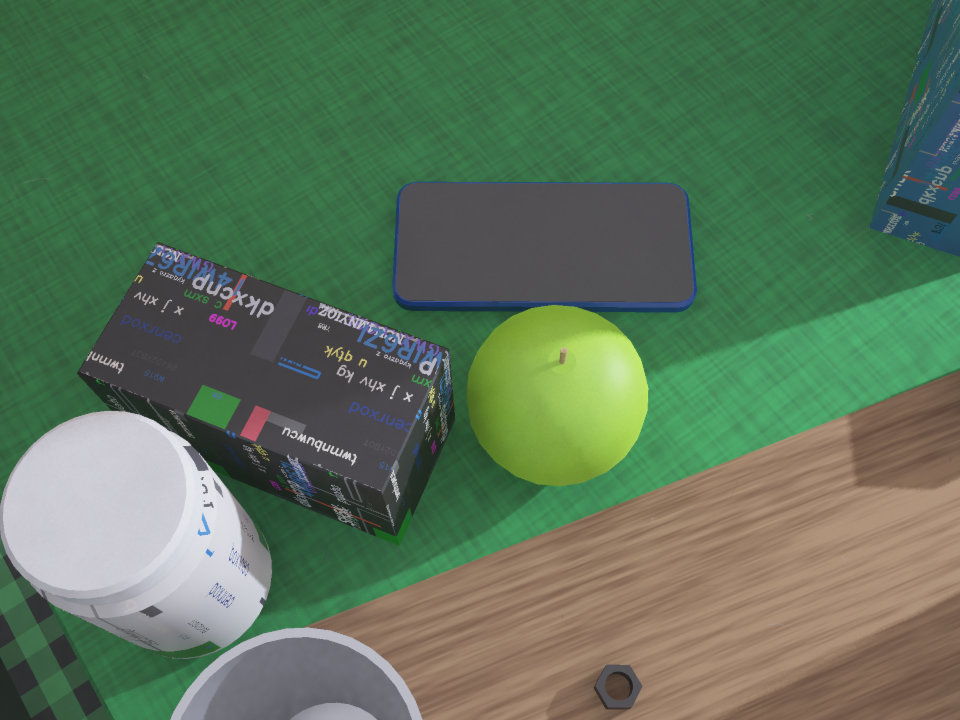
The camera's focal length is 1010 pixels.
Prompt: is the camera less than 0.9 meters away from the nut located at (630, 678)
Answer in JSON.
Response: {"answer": true}

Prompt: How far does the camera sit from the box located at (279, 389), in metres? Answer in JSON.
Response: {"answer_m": 0.375}

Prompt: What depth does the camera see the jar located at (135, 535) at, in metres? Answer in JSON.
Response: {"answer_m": 0.310}

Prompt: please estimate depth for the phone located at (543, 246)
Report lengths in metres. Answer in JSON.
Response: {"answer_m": 0.478}

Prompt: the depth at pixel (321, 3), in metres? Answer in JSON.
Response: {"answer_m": 0.551}

